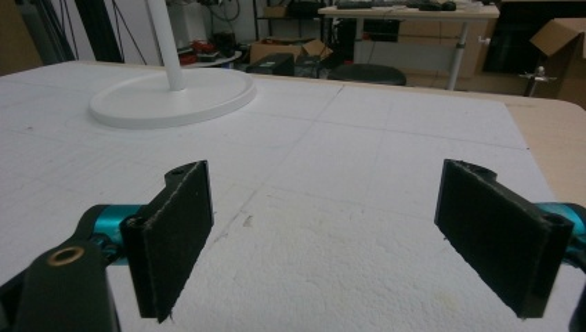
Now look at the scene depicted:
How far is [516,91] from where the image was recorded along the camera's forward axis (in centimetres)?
213.7

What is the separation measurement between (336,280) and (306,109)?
233 millimetres

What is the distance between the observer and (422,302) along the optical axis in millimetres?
142

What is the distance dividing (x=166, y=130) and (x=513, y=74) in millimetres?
2591

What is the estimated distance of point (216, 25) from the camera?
3.374 metres

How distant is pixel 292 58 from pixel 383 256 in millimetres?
1877

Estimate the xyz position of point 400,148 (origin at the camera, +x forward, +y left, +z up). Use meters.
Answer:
(0.267, -0.095, 0.015)

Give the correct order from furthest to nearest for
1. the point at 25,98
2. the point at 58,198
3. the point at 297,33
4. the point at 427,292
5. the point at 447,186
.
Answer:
the point at 297,33, the point at 25,98, the point at 58,198, the point at 427,292, the point at 447,186

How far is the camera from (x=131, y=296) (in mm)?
140

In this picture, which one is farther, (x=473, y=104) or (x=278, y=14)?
(x=278, y=14)

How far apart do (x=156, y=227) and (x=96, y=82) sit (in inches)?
20.68

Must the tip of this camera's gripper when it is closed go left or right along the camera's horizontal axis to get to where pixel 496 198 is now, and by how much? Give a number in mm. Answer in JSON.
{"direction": "right", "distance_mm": 42}

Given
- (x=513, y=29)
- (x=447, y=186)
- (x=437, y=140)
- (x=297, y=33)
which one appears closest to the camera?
(x=447, y=186)

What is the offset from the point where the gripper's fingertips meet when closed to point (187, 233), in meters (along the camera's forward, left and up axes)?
(-0.031, 0.037, -0.012)

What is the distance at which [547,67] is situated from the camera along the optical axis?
67.46 inches

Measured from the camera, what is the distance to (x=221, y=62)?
2.910 metres

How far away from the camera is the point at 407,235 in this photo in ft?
0.584

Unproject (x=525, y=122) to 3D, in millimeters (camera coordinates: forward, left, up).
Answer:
(314, -245, 45)

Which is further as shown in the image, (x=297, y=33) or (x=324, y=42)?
(x=297, y=33)

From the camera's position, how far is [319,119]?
0.326 metres

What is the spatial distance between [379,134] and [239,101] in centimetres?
17.0

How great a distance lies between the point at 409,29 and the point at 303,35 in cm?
145.1

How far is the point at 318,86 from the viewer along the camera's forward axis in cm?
42.1

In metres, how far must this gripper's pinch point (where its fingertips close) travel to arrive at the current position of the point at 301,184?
0.112

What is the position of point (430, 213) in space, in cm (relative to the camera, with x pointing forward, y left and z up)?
(19.4, -8.9, -3.1)

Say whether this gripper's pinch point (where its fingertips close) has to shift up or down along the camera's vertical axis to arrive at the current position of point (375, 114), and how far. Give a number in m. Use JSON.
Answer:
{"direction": "up", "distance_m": 0.064}

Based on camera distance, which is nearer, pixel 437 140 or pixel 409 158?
pixel 409 158
